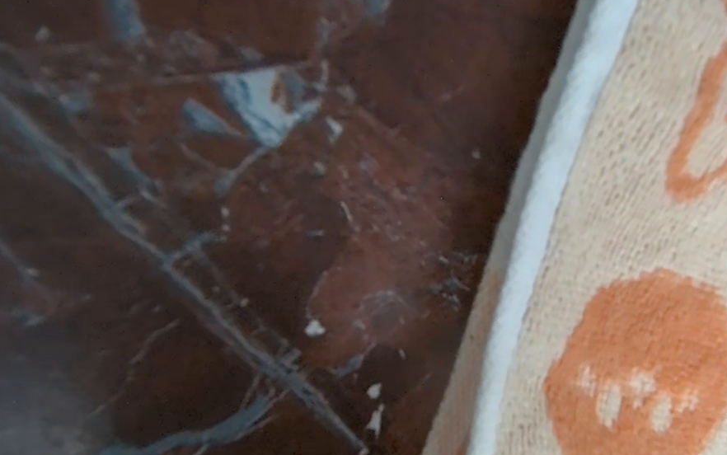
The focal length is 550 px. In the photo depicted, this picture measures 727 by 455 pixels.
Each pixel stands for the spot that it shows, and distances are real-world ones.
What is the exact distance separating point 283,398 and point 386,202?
3.5 cm

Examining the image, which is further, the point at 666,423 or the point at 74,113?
the point at 666,423

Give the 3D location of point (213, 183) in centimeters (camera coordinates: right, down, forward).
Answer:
(-2.1, -0.5, 8.5)

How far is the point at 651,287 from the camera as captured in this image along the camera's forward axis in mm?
99

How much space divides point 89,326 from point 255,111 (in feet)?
0.12

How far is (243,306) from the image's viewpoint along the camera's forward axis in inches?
3.52

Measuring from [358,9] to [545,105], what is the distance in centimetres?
3.3

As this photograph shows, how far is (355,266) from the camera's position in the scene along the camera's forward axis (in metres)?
0.09

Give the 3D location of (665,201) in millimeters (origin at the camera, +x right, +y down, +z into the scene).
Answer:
(56, -5, 96)

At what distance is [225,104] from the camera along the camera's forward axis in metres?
0.08

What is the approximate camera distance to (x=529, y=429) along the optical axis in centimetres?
9.9

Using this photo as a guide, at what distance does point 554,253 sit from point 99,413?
76mm

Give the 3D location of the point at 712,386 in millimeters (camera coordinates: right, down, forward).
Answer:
(74, 31, 105)

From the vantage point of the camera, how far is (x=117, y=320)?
0.09 metres

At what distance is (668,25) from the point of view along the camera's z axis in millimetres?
89

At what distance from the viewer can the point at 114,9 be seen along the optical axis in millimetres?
79

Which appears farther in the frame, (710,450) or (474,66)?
(710,450)

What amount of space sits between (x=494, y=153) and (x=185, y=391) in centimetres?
6.1

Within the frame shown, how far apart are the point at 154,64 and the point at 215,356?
4.0cm

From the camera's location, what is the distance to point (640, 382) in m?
0.10
